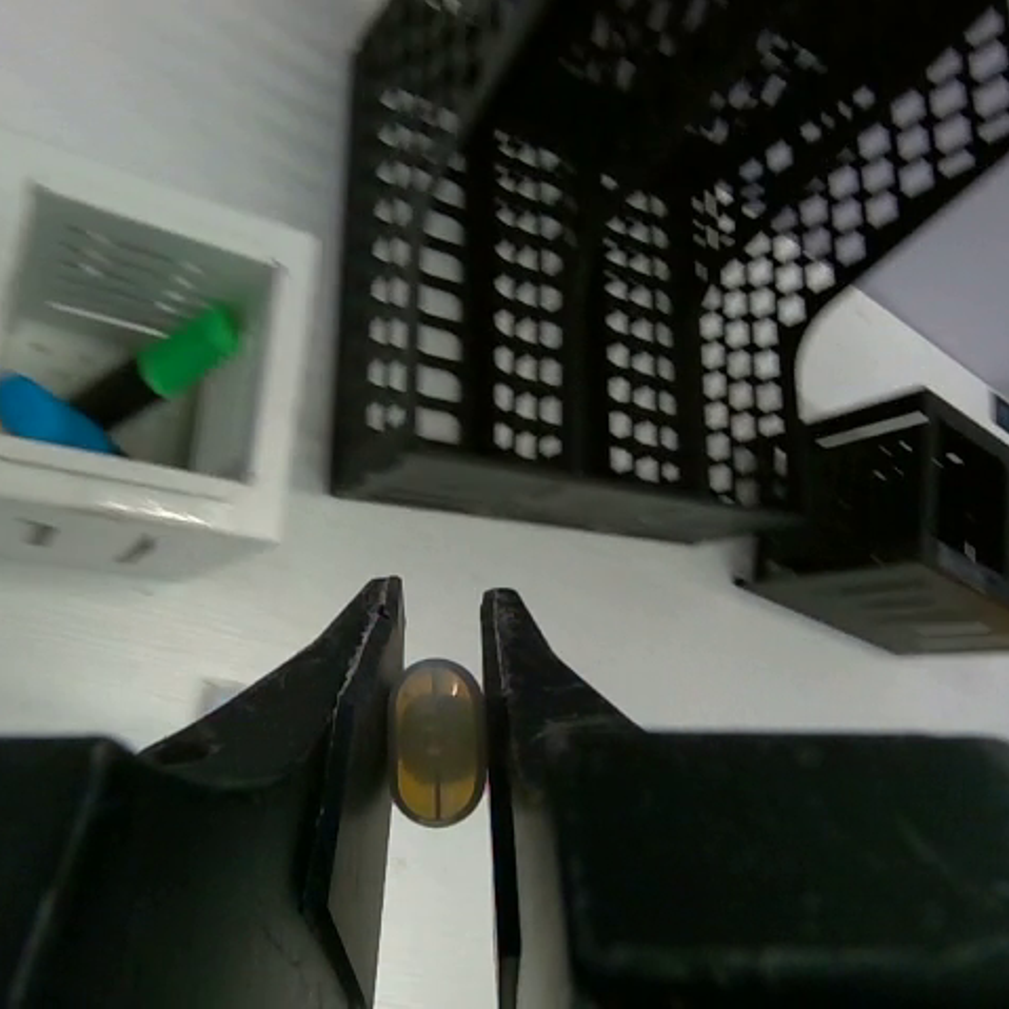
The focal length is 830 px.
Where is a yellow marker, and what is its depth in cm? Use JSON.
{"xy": [437, 715], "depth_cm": 12.8}
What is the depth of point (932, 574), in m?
0.453
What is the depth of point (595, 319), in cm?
51.5
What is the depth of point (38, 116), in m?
0.368
